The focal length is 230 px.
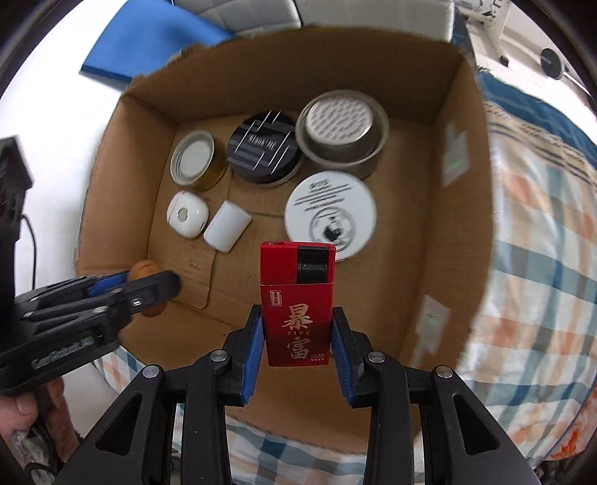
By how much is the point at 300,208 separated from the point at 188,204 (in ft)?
0.41

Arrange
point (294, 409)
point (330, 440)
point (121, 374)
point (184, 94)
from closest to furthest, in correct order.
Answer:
point (330, 440), point (294, 409), point (184, 94), point (121, 374)

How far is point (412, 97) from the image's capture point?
13.7cm

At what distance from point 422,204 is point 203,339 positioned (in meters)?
0.22

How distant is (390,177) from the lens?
178mm

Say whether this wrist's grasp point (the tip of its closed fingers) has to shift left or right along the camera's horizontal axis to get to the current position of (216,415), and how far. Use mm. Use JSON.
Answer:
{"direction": "left", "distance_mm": 23}

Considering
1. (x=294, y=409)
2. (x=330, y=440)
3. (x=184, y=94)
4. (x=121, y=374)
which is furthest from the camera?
(x=121, y=374)

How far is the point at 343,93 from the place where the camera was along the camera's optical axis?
0.461 ft

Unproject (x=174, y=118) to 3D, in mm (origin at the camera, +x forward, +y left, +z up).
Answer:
(230, 161, 178)

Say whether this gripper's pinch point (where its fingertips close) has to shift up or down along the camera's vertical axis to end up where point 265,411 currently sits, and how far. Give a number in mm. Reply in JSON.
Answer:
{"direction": "down", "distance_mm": 58}

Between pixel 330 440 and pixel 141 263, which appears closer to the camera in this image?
pixel 330 440

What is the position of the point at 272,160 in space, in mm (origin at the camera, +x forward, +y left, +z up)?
(185, 21, 80)

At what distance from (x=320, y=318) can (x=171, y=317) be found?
7.04 inches

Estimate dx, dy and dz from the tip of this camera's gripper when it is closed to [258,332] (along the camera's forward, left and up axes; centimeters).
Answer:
(-3.9, 1.7, 0.4)

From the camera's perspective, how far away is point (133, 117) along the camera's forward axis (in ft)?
0.59

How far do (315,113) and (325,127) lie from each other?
0.01m

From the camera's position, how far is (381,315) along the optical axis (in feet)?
0.59

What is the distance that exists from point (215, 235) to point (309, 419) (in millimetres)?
169

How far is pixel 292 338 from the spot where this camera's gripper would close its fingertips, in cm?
2.5

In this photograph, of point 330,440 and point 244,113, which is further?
point 244,113

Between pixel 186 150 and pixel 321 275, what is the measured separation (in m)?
0.21

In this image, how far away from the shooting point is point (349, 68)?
12.7 centimetres

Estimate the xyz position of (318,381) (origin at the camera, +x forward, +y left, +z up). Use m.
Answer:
(0.154, -0.017, -0.097)

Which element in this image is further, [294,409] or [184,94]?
[184,94]

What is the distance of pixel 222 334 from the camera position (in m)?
0.20

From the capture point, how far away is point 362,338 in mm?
84

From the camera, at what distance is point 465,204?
0.10 metres
